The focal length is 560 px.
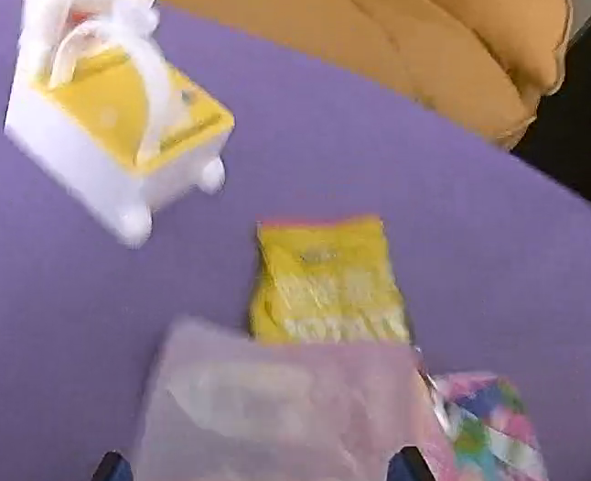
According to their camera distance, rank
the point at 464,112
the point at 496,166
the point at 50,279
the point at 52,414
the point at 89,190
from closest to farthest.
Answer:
the point at 52,414, the point at 50,279, the point at 89,190, the point at 496,166, the point at 464,112

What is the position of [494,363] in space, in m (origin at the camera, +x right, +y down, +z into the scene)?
(0.092, 0.053, 0.241)

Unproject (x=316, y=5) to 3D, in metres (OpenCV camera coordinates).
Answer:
(0.023, -0.230, 0.517)

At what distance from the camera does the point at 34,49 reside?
0.534ft

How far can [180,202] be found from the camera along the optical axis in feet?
0.676

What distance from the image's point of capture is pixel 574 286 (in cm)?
33.1

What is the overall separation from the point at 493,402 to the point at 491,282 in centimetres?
8.7

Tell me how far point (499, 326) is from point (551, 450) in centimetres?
6.5

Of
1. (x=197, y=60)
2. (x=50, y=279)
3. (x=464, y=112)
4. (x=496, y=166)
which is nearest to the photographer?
(x=50, y=279)

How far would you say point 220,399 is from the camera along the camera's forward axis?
0.149m

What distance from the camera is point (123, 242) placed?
0.599 feet

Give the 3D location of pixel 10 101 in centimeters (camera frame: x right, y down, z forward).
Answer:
(-10.1, -5.4, 18.1)

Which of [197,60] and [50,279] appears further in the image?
[197,60]

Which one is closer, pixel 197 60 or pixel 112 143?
pixel 112 143

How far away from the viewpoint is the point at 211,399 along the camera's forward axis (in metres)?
0.149

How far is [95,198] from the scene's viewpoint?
0.181m

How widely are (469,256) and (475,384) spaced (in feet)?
0.300

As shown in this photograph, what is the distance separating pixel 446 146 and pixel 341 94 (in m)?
0.078

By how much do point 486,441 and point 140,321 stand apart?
5.21 inches

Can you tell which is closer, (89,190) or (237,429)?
(237,429)

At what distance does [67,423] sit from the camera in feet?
0.448

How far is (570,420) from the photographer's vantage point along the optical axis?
0.248m

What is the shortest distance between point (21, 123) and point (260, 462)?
0.143m
